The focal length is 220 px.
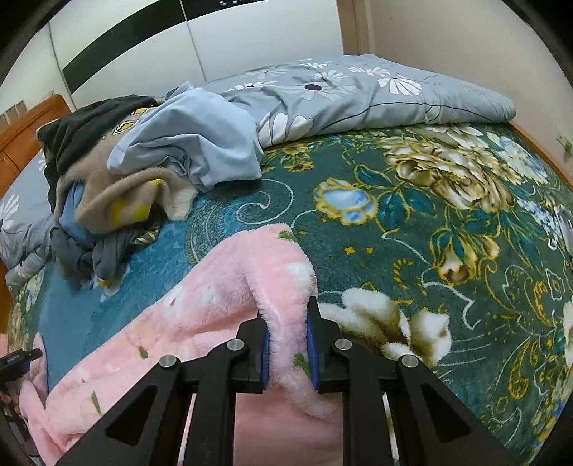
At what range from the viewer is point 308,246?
222 millimetres

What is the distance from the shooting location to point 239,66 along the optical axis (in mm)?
1122

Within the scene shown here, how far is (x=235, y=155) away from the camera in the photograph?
10.22 inches

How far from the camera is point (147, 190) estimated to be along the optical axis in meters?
0.25

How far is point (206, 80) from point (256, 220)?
1528 mm

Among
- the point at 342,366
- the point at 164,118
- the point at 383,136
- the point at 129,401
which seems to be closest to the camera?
the point at 129,401

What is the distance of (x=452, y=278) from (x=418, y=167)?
0.588ft

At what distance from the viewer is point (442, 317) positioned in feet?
0.49

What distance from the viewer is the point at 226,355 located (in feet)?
0.24

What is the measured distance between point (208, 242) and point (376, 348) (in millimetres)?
213

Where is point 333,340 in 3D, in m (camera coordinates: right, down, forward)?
(0.019, 0.038, 0.082)

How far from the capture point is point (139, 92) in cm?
100.8

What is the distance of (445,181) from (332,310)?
239mm

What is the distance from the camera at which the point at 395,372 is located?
64mm

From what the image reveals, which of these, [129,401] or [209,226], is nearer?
[129,401]

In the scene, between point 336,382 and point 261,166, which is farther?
point 261,166

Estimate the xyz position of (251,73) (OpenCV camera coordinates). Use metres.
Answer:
(-0.165, -0.833, 0.807)

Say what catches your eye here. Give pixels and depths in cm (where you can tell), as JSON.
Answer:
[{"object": "white wardrobe doors", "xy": [179, 39]}, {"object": "grey flowered quilt", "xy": [358, 93], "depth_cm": 32.7}]
